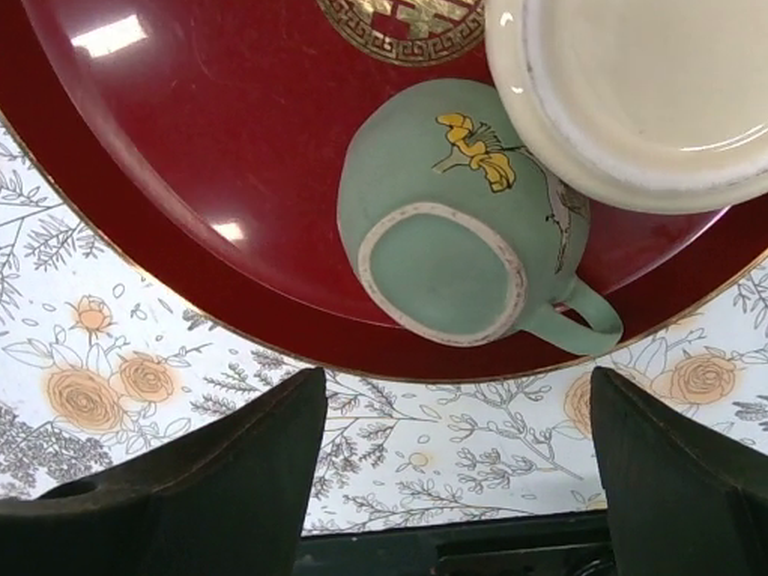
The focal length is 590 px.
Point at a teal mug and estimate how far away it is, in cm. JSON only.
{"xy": [463, 236], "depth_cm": 16.4}
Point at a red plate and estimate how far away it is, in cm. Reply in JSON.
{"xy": [223, 66], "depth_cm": 20.9}
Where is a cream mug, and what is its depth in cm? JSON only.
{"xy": [680, 74], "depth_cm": 11.5}
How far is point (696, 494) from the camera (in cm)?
8.1
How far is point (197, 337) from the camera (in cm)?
27.2
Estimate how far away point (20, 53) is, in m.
0.205
